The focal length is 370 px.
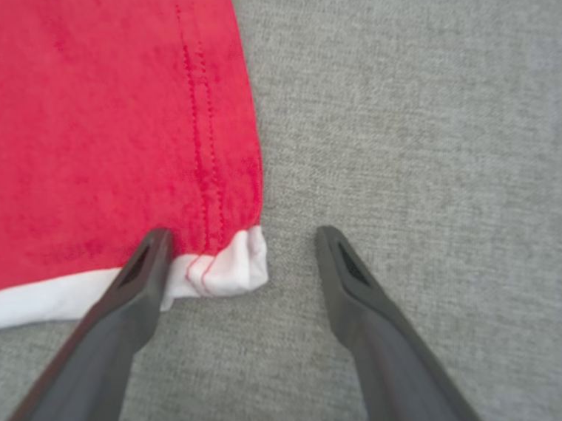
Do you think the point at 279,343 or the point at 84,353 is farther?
the point at 279,343

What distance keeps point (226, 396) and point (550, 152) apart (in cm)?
11.0

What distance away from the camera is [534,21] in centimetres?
12.8

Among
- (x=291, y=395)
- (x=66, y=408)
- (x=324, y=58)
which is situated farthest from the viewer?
(x=324, y=58)

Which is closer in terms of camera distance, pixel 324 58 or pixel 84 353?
pixel 84 353

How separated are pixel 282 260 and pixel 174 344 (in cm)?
3.4

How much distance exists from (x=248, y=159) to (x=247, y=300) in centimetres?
3.7

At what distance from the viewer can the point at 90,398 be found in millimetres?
58

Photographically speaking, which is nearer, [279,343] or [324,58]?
[279,343]

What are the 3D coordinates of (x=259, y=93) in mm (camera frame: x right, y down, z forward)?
(-7, -35, 112)

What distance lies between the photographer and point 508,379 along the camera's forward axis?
92 mm

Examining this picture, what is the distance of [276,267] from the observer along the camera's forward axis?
0.095m

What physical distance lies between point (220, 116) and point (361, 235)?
0.050 metres

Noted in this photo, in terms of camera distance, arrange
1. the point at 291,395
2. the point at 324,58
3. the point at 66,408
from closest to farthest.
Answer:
the point at 66,408 → the point at 291,395 → the point at 324,58

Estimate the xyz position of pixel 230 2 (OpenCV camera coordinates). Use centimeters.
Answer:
(-1.6, -6.6, 11.5)

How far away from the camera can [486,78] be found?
0.118 metres

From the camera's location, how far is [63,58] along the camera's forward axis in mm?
107

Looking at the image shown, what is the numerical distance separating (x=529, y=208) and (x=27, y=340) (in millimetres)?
137

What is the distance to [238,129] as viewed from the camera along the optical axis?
0.101 meters

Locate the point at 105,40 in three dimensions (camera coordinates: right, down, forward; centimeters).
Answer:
(-5.4, -5.3, 10.7)

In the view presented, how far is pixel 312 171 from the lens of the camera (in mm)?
104

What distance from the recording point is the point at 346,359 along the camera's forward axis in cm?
9.0

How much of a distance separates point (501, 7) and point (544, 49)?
2.0 cm
